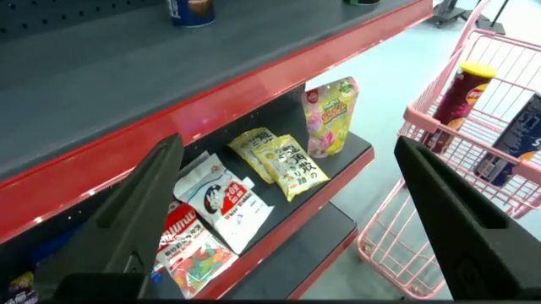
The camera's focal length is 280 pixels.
The camera sees the point at 95,17 at a depth of 0.44 m.
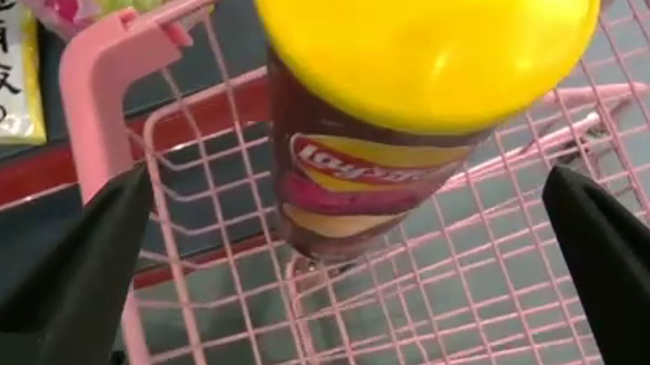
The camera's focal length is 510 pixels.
The camera sees the point at 143,86 at a depth of 0.42 m.
